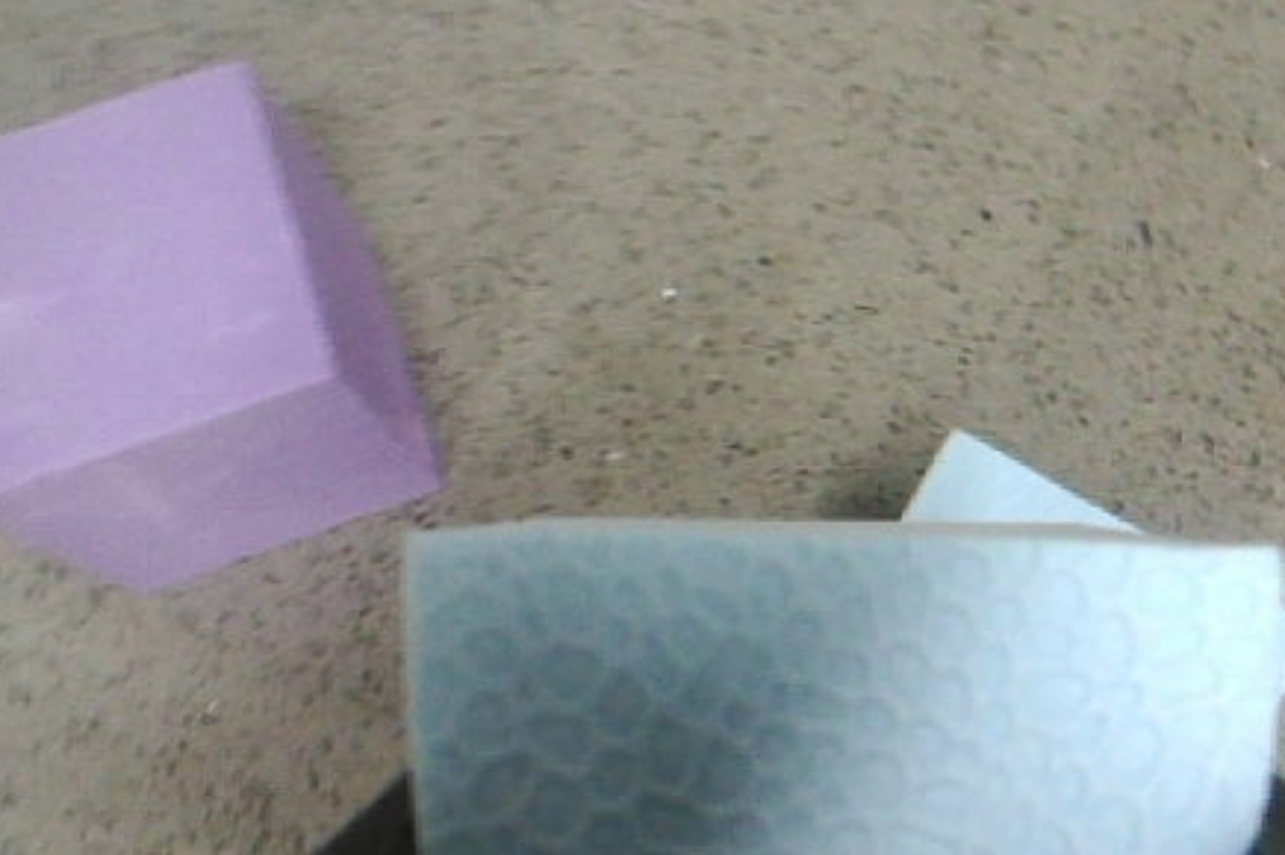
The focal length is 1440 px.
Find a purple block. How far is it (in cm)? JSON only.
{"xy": [172, 390], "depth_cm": 22.2}
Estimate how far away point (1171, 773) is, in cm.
9.7
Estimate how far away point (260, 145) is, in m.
0.234
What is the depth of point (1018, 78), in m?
0.303
